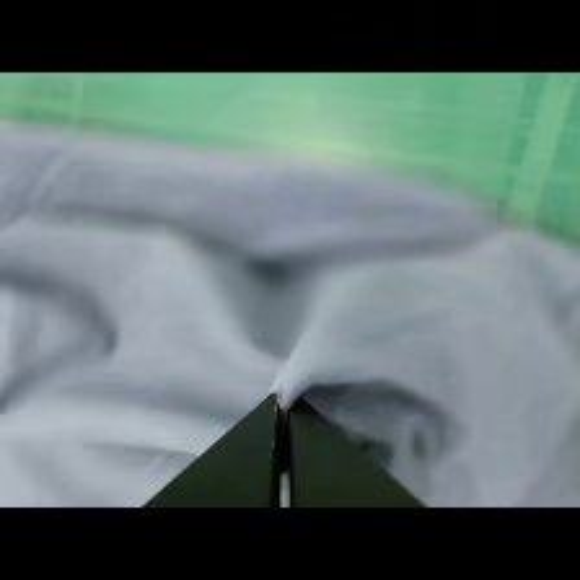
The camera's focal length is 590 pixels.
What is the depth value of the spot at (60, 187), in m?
0.259 m.
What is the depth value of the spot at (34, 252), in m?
0.260 m.
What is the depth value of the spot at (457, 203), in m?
0.219 m.
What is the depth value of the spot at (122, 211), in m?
0.250 m.
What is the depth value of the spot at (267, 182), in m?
0.236 m.
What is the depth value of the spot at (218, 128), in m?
0.251 m.
